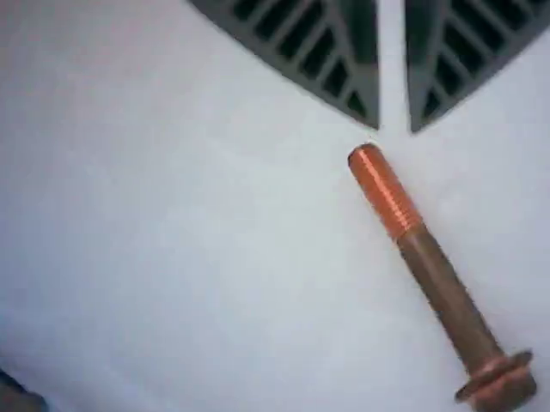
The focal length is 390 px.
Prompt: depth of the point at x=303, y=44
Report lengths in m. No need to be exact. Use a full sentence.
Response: Measured from the camera, the point at x=303, y=44 is 0.07m away.

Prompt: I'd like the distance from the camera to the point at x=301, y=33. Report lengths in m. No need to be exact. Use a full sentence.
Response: The distance from the camera to the point at x=301, y=33 is 0.07m.

